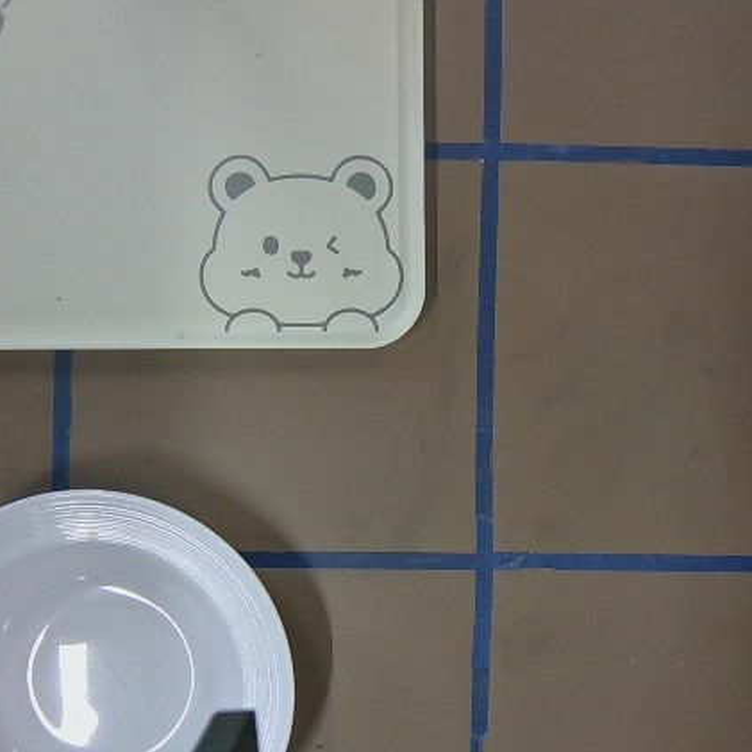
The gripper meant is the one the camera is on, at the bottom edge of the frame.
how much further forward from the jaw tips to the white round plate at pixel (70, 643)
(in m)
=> 0.307
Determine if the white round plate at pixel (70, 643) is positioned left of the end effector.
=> yes
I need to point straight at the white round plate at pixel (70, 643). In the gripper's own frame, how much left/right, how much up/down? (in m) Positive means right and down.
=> (-0.228, 0.103)
